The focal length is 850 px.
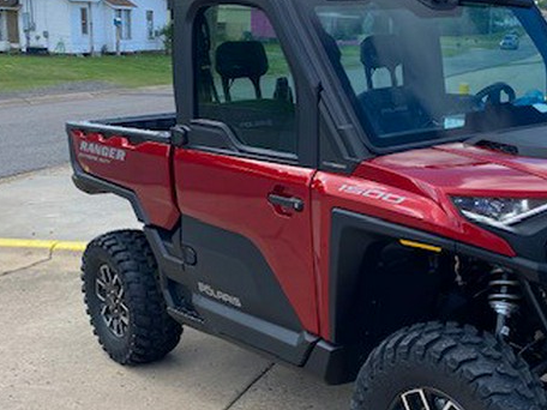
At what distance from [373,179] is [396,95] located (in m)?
0.47

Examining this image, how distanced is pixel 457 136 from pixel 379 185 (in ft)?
1.76

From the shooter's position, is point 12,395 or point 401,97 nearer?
point 401,97

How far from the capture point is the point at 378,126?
10.5 ft

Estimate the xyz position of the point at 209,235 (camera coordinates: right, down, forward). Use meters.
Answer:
(-0.28, 0.14, 3.87)

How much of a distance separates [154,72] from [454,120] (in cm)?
3545

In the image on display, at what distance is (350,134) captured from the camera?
312 centimetres

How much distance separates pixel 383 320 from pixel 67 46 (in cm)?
4624

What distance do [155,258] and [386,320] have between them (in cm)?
144

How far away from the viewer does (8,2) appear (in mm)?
48161

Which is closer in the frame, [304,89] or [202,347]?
[304,89]

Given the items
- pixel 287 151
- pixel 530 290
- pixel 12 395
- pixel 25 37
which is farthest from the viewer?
pixel 25 37

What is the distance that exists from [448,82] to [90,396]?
7.82 feet

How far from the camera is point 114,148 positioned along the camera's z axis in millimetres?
4533

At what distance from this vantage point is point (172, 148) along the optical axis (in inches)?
159

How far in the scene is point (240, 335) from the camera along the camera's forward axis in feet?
12.3

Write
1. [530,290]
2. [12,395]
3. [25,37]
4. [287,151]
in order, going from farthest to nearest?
[25,37] → [12,395] → [287,151] → [530,290]

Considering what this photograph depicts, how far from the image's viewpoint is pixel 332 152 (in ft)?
10.3

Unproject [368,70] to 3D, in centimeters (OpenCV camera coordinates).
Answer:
(37, -52, 329)

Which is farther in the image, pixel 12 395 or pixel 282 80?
pixel 12 395

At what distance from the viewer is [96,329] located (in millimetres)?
4874

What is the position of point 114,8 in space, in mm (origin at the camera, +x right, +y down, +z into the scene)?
(-8898, -11075, 49377)

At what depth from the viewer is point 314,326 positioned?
3.37 meters
